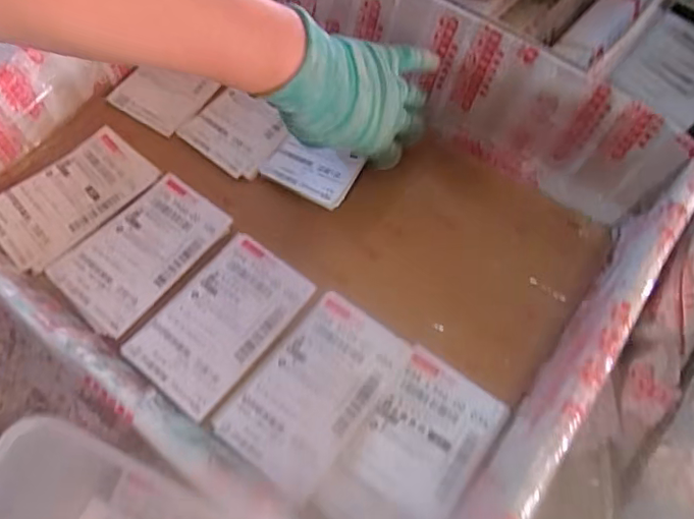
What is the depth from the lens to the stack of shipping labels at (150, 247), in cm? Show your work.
Edge pixels: (76, 312), (198, 193)
Actual size across the line of sight ~ 13.8 cm
Size in pixels = sqrt((198 - 76)**2 + (312 - 193)**2) = 170 px
Focal length ~ 580 px
Depth = focal length * actual size / size in pixels = 580 * 13.8 / 170 = 47.1 cm
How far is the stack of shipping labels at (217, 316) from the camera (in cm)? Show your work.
Edge pixels: (278, 257), (158, 387)
Actual size across the line of sight ~ 13.4 cm
Size in pixels = sqrt((278 - 158)**2 + (387 - 257)**2) = 177 px
Depth = focal length * actual size / size in pixels = 580 * 13.4 / 177 = 43.9 cm
